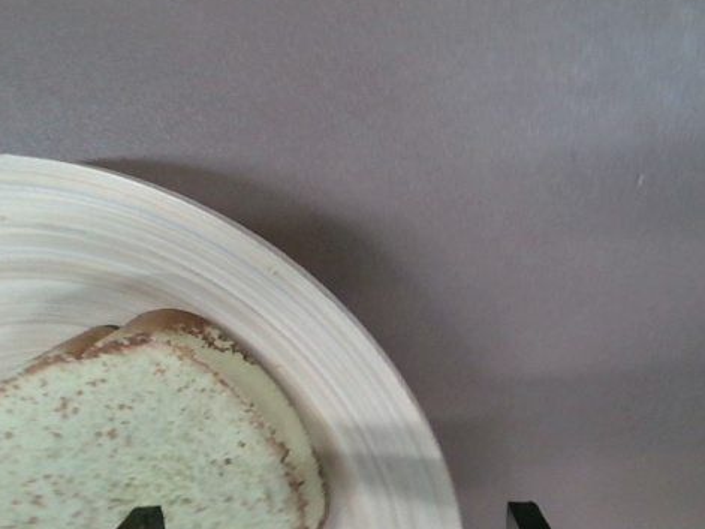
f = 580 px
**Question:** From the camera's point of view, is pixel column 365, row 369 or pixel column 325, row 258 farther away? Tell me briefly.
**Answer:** Pixel column 325, row 258, I'd say.

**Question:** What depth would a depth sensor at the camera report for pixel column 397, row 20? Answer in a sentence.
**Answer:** It's 7.8 inches away.

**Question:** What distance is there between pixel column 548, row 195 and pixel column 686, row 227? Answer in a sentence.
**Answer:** My estimate is 2.0 inches.

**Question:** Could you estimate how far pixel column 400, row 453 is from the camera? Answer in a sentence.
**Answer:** Its depth is about 7.2 inches.

